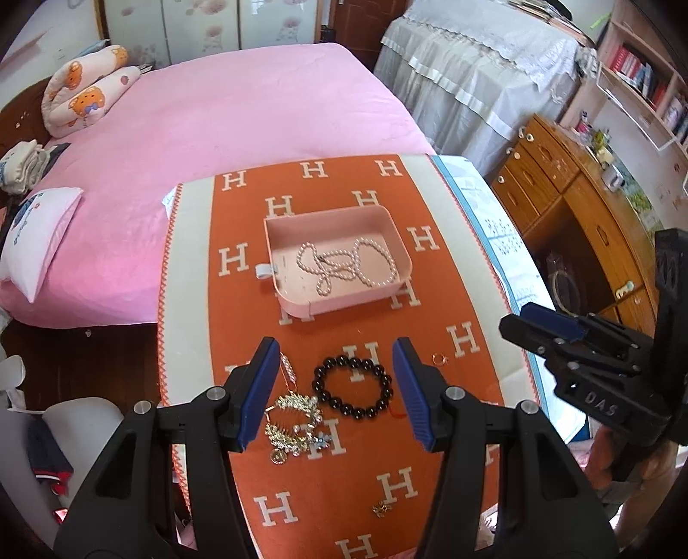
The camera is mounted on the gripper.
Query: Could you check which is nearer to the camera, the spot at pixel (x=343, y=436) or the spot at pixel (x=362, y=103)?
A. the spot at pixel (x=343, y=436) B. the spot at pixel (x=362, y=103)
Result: A.
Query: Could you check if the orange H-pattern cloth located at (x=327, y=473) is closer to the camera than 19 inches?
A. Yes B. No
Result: A.
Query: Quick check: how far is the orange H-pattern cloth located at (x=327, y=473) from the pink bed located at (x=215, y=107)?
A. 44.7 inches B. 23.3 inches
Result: A.
